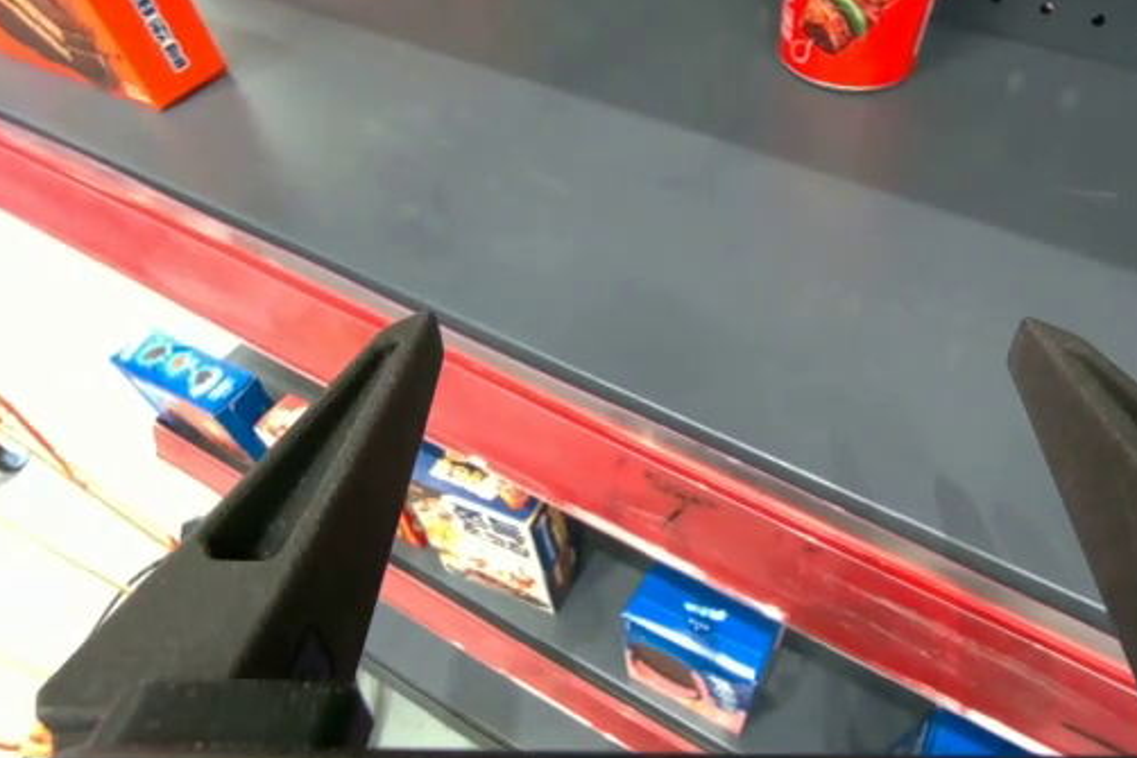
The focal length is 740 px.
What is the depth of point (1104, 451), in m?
0.099
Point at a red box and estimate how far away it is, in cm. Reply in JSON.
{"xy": [89, 14], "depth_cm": 32.2}
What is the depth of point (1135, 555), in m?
0.092
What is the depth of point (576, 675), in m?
0.583
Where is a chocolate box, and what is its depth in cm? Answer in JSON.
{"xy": [698, 636], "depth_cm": 48.8}
